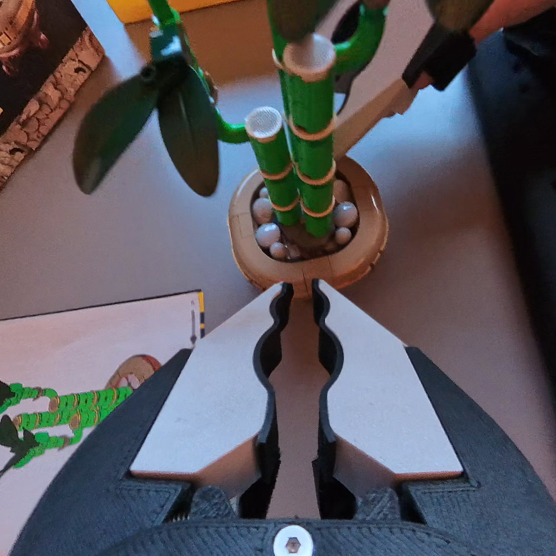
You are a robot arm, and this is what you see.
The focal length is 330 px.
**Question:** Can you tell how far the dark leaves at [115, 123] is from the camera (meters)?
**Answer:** 0.099

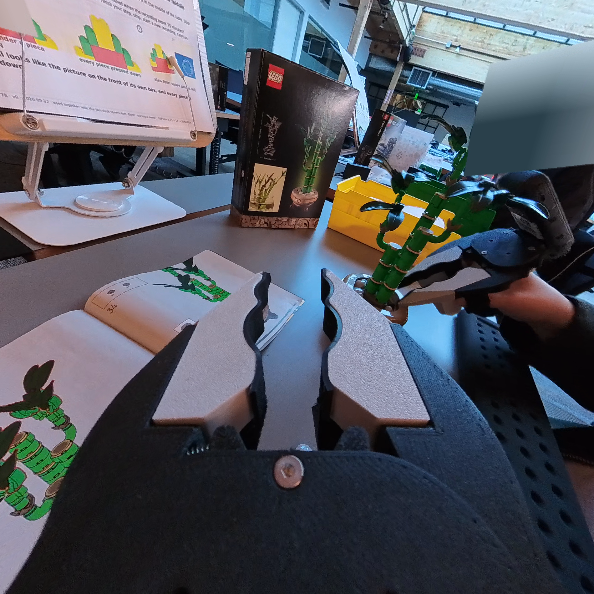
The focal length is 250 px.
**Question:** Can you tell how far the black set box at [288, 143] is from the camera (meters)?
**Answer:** 0.438

